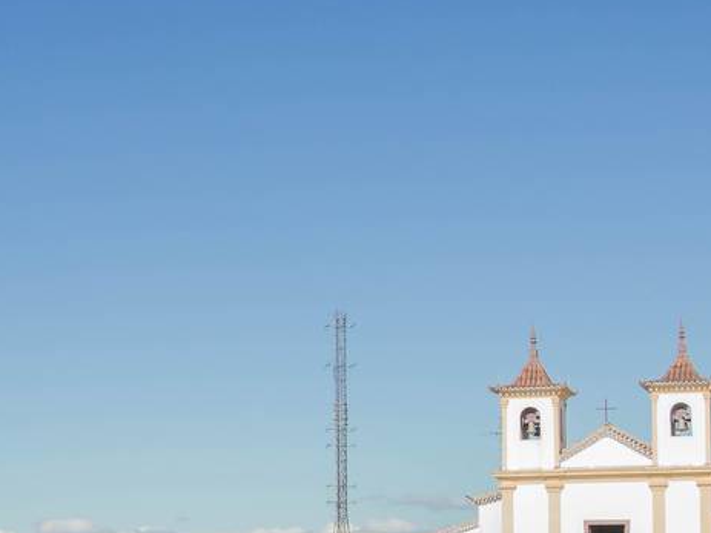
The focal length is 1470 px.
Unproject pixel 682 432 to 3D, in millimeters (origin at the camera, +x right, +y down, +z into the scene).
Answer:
(9113, 4614, 40285)

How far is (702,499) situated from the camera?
39.2 meters

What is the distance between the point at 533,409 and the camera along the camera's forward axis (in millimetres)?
41640

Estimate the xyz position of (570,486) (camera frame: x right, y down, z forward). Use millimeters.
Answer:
(6019, 6152, 40639)

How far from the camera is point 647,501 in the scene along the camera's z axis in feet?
131

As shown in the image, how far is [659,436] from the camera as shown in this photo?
4039 centimetres

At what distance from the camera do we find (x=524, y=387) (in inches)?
1629

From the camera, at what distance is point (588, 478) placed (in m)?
40.4

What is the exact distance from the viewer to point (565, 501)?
40.6 m

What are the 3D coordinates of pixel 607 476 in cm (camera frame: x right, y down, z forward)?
(700, 585, 4027)

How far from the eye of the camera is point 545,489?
40776 millimetres

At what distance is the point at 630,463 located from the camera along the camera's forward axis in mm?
40525
